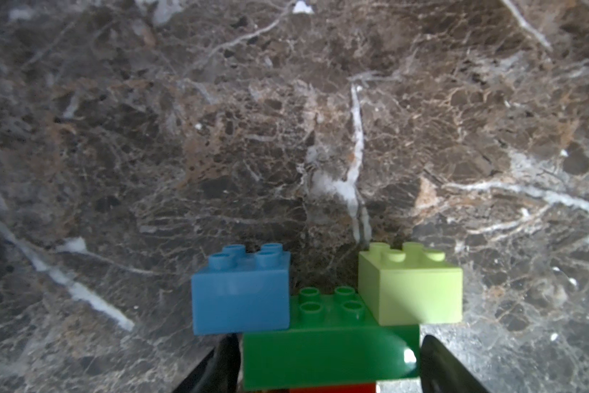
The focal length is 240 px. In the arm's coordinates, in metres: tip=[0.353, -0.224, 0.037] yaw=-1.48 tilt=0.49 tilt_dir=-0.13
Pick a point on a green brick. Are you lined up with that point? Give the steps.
Green brick: pixel (336, 348)
Spot straight below the gripper: (324, 346)
Gap right in the image ≈ 0.003 m
Gap up in the image ≈ 0.007 m
Image right, in the arm's axes = (cos(yaw), sin(yaw)) = (cos(-1.48), sin(-1.48)) = (0.091, -0.996)
Image up, in the arm's axes = (-sin(yaw), cos(yaw)) = (0.996, 0.091)
Move = gap right * image right + gap up * image up = 0.003 * (0.091, -0.996) + 0.007 * (0.996, 0.091) = (0.007, -0.002) m
New position = tip + move = (0.353, -0.224) + (0.007, -0.002) = (0.360, -0.226) m
Length of the move = sqrt(0.007^2 + (-0.002)^2) = 0.007 m
Lined up (within 0.02 m)? 0.007 < 0.02, so yes
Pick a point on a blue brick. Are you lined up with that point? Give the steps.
Blue brick: pixel (240, 288)
Spot straight below the gripper: (324, 346)
Gap right in the image ≈ -0.029 m
Gap up in the image ≈ 0.026 m
Image right, in the arm's axes = (cos(yaw), sin(yaw)) = (cos(-1.48), sin(-1.48)) = (0.091, -0.996)
Image up, in the arm's axes = (-sin(yaw), cos(yaw)) = (0.996, 0.091)
Move = gap right * image right + gap up * image up = -0.029 * (0.091, -0.996) + 0.026 * (0.996, 0.091) = (0.023, 0.031) m
New position = tip + move = (0.353, -0.224) + (0.023, 0.031) = (0.376, -0.193) m
Length of the move = sqrt(0.023^2 + 0.031^2) = 0.039 m
Lined up (within 0.02 m)? 0.039 >= 0.02, so no
